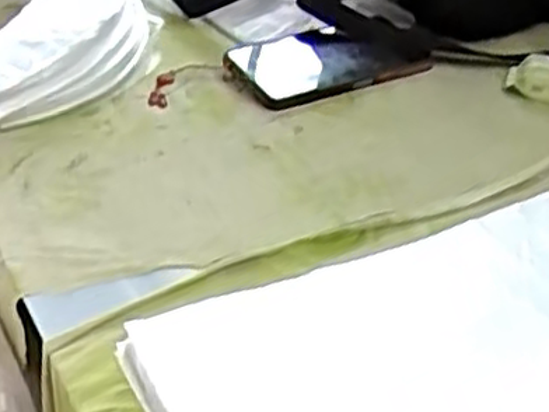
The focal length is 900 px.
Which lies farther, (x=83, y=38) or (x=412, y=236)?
(x=83, y=38)

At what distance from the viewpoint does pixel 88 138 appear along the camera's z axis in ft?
2.064

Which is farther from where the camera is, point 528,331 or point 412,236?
point 412,236

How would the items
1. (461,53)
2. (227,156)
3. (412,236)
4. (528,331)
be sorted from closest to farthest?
(528,331)
(412,236)
(227,156)
(461,53)

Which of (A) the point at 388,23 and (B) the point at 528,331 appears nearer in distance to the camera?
(B) the point at 528,331

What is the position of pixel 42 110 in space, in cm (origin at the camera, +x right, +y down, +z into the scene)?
(-16.8, -6.9, 63.6)

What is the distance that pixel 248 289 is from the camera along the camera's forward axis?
48.9 centimetres

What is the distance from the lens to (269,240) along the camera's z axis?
52.8 centimetres

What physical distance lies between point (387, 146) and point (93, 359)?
0.273 meters

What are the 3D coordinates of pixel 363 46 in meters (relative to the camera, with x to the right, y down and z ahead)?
(0.075, -0.134, 0.760)

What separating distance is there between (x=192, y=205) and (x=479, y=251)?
6.75 inches

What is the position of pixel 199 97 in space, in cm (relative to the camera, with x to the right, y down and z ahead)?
(-5.8, -8.4, 69.0)

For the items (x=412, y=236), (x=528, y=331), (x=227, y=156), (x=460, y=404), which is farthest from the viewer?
(x=227, y=156)

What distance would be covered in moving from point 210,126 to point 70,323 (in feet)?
0.709

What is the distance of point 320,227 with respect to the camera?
55.0 cm

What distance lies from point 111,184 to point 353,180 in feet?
0.523

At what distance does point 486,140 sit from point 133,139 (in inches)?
9.77

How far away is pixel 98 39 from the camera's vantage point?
2.212 ft

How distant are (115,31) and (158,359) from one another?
13.16 inches

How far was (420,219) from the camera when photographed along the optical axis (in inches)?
22.15

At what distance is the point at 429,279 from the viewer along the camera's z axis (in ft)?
1.664

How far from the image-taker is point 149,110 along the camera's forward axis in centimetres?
66.7

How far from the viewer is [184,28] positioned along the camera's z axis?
30.71 inches
